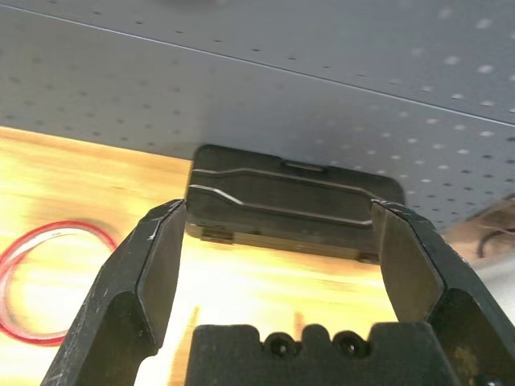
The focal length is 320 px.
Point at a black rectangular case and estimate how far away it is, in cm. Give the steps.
Location: (286, 203)
Opposite edges: (286, 250), (302, 163)
Size in the image = sqrt((302 - 286)**2 + (250 - 163)**2) = 88 px
Actual size ~ 8.0 cm
Distance = focal length * actual size / size in the image = 320 * 8.0 / 88 = 29.1 cm
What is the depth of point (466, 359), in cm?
7.3
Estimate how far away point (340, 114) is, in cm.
24.7
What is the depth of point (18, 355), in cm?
20.6
